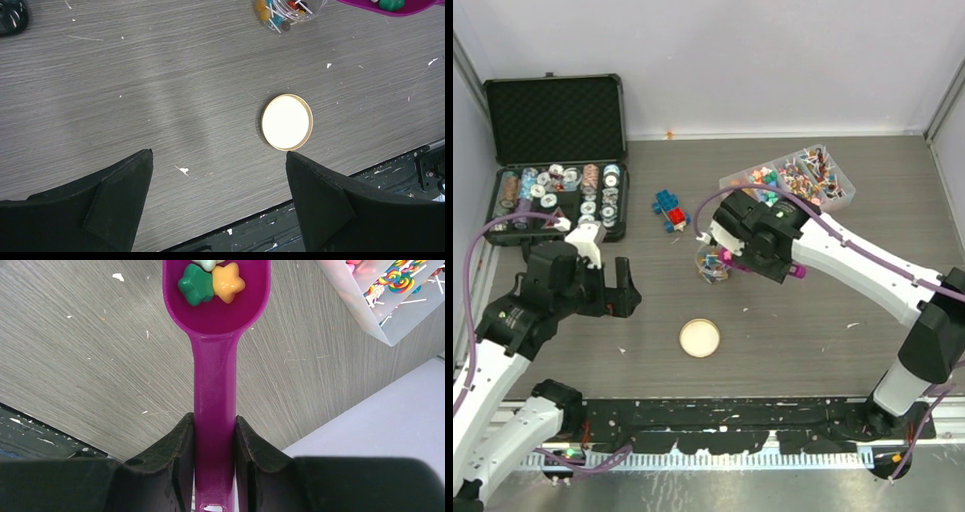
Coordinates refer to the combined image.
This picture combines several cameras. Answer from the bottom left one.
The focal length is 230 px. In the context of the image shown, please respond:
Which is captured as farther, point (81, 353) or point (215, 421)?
point (81, 353)

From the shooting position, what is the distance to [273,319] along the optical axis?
0.312m

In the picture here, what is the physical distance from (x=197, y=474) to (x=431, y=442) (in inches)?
23.09

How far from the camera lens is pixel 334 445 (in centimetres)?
55.4

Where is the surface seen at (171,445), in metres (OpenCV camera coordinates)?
(-0.019, 0.022, 0.088)

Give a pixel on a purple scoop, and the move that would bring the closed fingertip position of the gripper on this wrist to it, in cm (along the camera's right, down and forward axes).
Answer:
(215, 317), offset (0.1, -5.7, -2.4)

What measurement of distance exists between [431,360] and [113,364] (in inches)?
28.14

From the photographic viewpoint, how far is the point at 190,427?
11.1cm

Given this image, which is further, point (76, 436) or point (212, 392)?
point (76, 436)

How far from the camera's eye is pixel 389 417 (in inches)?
21.12

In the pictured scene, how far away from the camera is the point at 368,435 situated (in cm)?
53.3

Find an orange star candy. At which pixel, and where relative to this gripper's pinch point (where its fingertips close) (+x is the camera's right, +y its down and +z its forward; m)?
(228, 283), offset (0.008, -0.077, -0.023)

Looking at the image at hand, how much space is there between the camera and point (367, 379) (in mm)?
506

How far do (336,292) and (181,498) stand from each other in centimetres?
34.2

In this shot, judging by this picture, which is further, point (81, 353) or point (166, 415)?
point (166, 415)

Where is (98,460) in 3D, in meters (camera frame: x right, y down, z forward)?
(-0.018, 0.011, 0.034)

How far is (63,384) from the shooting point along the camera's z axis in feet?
0.863

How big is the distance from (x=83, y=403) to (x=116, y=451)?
4.44 inches

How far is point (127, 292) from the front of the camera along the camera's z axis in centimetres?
22.6
